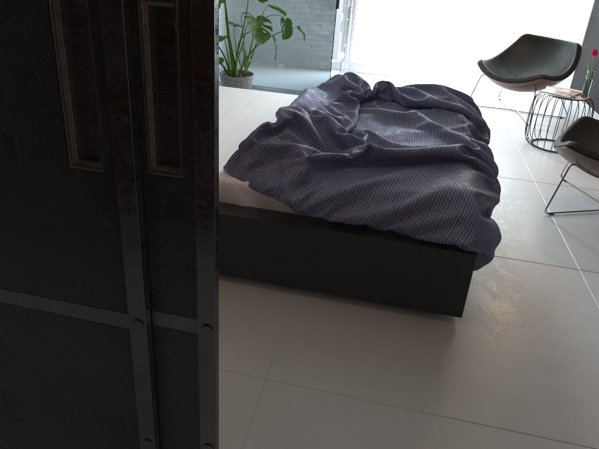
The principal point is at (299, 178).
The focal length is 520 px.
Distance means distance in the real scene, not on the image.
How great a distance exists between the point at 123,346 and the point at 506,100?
17.2 feet

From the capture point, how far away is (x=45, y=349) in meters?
1.05

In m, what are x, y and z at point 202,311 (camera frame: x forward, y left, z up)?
(0.95, 0.18, -0.25)

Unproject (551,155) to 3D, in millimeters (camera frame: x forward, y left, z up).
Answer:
(3979, -1939, 174)

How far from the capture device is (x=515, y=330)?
2.09 m

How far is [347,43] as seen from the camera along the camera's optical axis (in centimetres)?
604

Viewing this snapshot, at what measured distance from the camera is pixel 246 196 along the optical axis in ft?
7.15

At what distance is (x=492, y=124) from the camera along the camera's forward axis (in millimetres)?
4611

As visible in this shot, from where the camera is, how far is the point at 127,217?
873 mm

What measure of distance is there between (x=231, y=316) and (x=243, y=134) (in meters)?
1.01

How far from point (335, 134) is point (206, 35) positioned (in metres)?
1.70

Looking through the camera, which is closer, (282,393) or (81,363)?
(81,363)

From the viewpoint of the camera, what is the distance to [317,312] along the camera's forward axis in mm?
2109

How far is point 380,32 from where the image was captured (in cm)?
599

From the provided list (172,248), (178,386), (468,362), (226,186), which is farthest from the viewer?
(226,186)

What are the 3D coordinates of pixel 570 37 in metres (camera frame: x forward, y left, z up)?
(5.50, -2.88, 1.50)

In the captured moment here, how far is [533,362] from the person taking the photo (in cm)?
193

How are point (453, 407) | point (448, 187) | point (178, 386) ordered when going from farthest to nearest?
point (448, 187) > point (453, 407) > point (178, 386)

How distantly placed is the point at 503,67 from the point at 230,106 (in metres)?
3.21

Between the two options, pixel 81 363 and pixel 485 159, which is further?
pixel 485 159

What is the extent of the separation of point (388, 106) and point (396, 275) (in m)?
1.24

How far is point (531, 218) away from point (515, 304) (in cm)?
92

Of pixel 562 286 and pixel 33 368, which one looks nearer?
pixel 33 368
